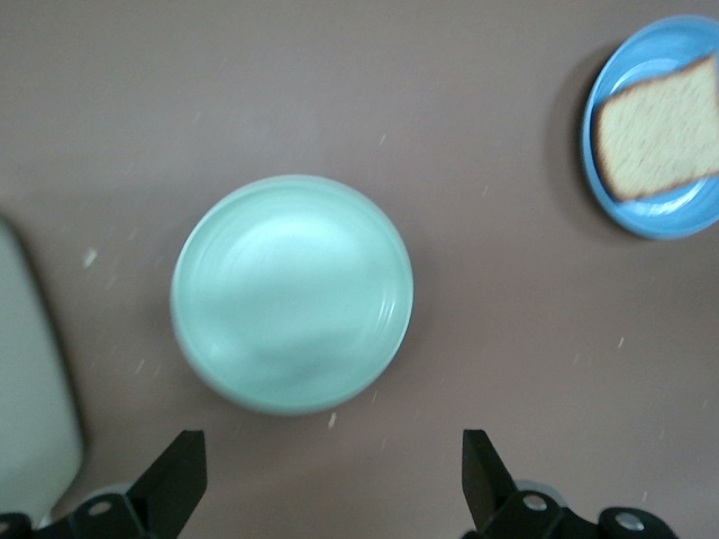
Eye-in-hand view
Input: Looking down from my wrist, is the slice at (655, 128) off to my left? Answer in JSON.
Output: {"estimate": false}
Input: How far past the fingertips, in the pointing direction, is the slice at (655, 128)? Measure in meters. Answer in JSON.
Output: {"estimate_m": 0.262}
